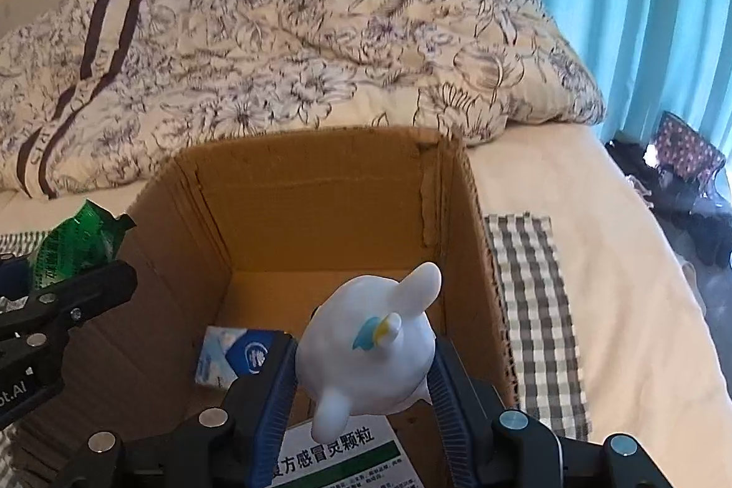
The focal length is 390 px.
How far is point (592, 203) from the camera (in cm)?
39.3
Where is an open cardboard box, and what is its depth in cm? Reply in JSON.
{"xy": [314, 177], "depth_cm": 28.8}
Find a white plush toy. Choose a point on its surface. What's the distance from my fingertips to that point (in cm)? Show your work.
Where the fingertips would meet: at (366, 352), depth: about 12.9 cm
White plush toy: at (373, 352), depth: about 9.3 cm
Forward = object depth - fingertip depth = 9.3 - 12.9 = -3.6 cm
Right of the fingertips: about 0.2 cm
Down from the fingertips: about -1.0 cm
Straight-line distance = sqrt(forward^2 + right^2 + down^2) = sqrt((-3.6)^2 + 0.2^2 + (-1.0)^2) = 3.7 cm
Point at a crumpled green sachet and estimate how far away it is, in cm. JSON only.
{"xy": [74, 243], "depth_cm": 11.5}
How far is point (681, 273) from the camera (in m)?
0.313
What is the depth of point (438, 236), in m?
0.315
